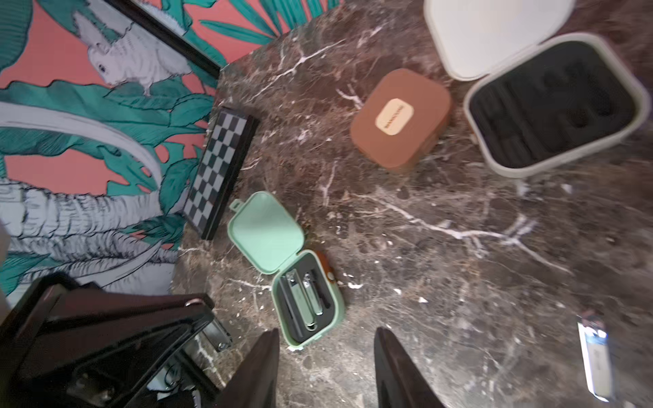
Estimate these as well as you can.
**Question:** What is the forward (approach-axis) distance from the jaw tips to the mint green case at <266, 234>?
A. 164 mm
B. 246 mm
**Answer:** B

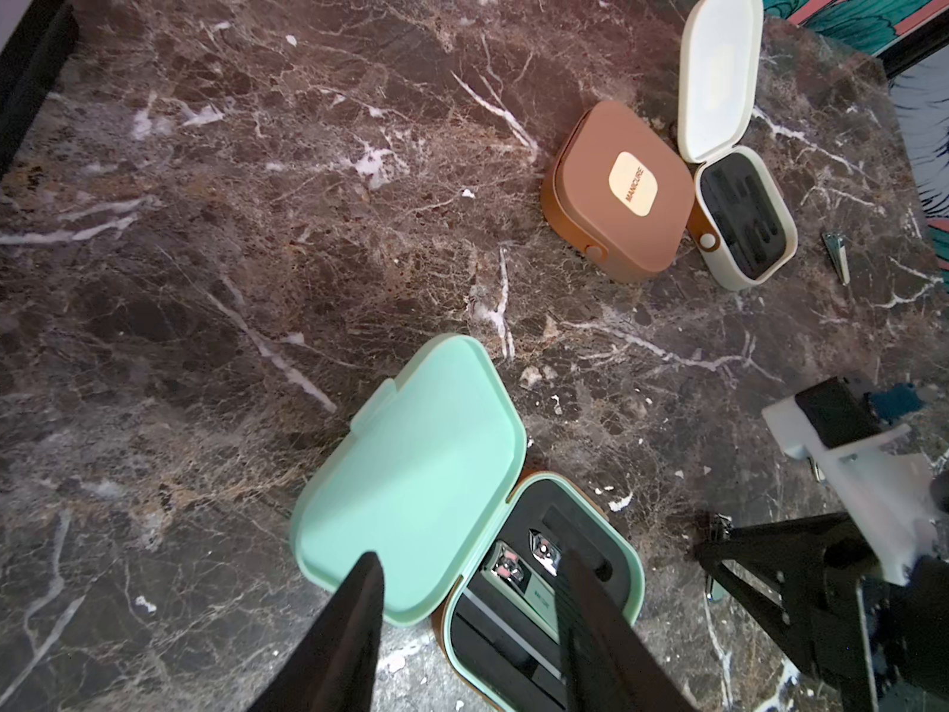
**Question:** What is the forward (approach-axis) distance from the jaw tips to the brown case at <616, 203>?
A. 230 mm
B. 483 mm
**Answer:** A

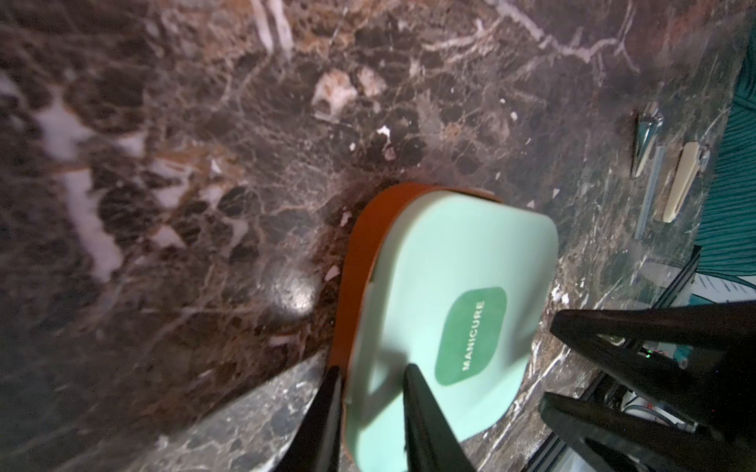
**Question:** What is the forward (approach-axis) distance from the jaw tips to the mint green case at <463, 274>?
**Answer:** 18 mm

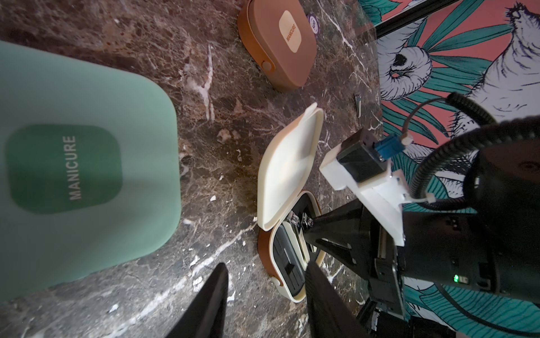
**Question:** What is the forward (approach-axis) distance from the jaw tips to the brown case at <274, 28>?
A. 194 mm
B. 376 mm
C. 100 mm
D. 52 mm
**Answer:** A

